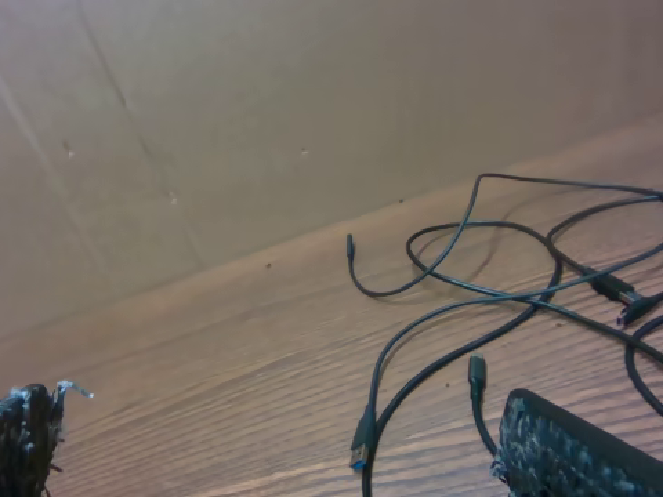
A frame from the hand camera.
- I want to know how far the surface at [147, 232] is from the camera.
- 62.1 cm.
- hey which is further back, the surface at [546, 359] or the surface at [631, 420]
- The surface at [546, 359].
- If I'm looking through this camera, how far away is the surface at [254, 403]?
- 37.0 cm.
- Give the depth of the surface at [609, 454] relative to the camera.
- 7.2 cm.
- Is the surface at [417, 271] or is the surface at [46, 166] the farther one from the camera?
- The surface at [46, 166].
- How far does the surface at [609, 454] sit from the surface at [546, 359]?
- 27.7 cm.
